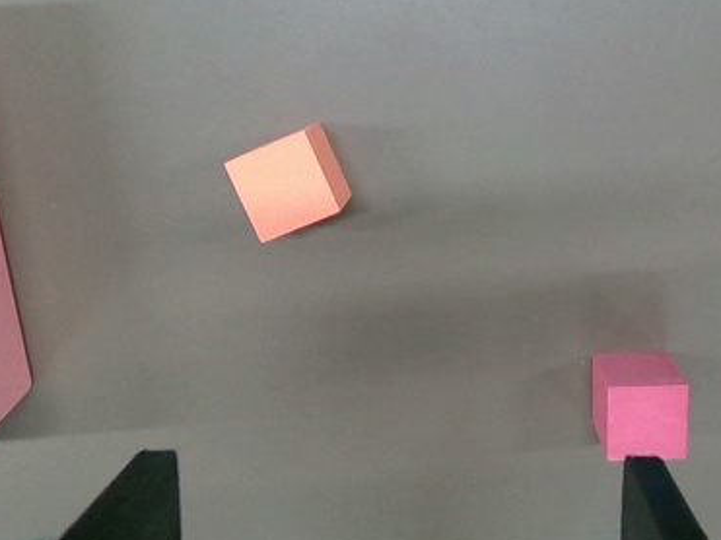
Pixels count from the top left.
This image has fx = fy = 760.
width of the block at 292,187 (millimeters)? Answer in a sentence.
The breadth of the block at 292,187 is about 71 mm.
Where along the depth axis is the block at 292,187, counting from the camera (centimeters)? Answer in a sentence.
The block at 292,187 is at a depth of 50.0 cm.
